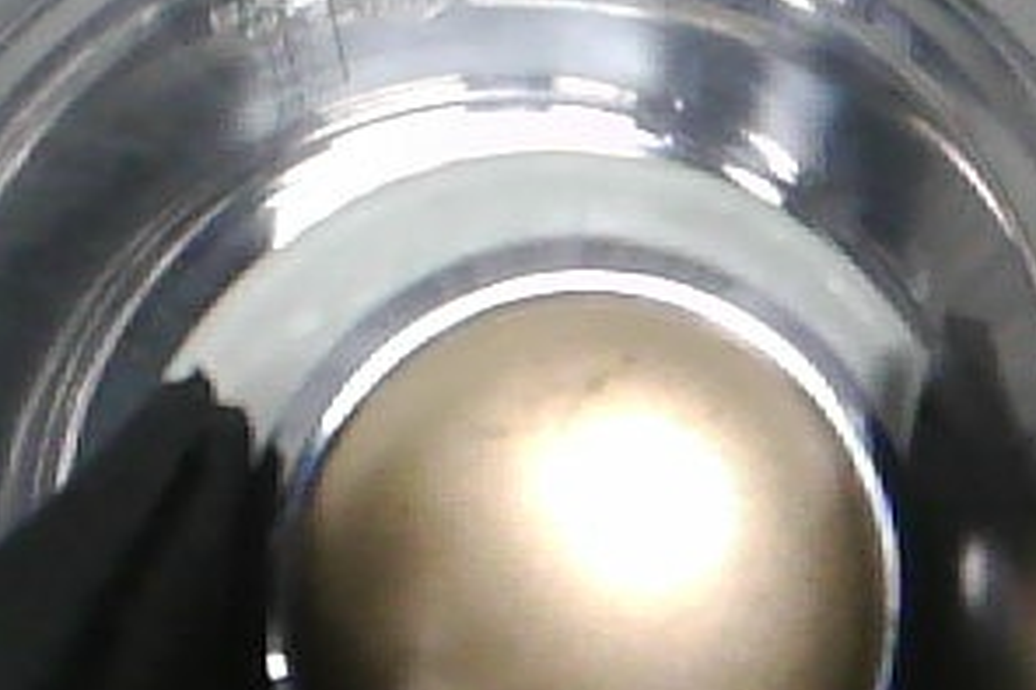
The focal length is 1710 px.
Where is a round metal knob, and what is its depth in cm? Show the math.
Position in the image: (596, 562)
Opposite edges: (292, 575), (887, 645)
Apparent span = √((887 - 292)² + (645 - 575)²) = 599 px
True span ≈ 3.7 cm
Distance = focal length · true span / apparent span = 1710 · 3.7 / 599 = 10.6 cm
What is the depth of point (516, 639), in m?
0.104
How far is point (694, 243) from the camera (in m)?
0.125
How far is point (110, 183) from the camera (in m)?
0.209
